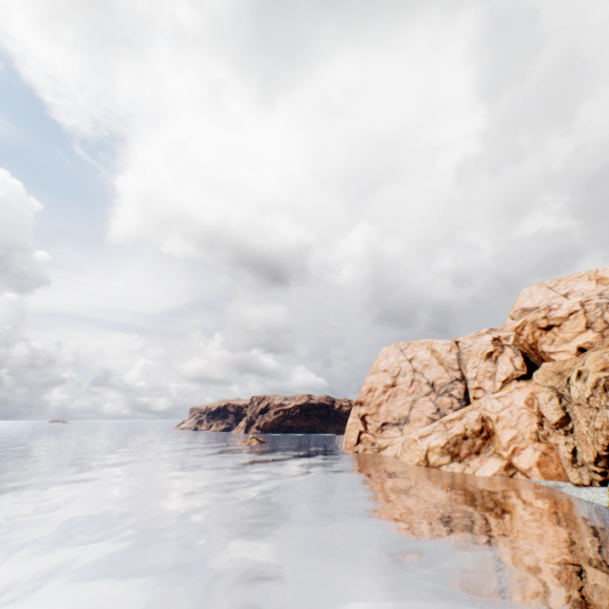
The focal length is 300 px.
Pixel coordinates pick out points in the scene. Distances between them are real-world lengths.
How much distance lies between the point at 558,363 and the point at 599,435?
45.0 feet

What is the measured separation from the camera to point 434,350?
78375mm

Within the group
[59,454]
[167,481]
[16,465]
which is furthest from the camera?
[59,454]

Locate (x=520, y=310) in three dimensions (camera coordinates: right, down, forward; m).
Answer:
(51.85, 1.48, 72.94)

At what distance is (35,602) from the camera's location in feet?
43.4

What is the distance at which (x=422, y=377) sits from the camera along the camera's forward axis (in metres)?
77.6

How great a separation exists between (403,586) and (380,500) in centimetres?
1544

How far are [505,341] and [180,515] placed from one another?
206 feet

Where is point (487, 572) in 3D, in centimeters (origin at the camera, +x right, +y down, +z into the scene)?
(961, 1405, 1598)

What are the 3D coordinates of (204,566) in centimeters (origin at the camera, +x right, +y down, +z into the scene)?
(-541, 1414, 1642)

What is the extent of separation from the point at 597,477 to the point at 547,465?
27.9 ft

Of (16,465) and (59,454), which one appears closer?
(16,465)

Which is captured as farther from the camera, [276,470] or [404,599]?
[276,470]

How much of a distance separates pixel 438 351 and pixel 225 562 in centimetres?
7175

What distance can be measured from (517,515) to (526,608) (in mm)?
15070

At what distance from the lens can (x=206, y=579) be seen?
15156 mm

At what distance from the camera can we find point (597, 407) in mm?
31688

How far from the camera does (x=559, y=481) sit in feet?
122

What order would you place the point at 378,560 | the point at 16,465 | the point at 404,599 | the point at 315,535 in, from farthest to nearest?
the point at 16,465 → the point at 315,535 → the point at 378,560 → the point at 404,599

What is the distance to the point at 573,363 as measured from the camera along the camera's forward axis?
130 ft

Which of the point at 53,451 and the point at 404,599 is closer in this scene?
the point at 404,599

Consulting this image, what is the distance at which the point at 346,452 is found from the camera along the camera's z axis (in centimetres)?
6525

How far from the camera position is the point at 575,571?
16.0 metres
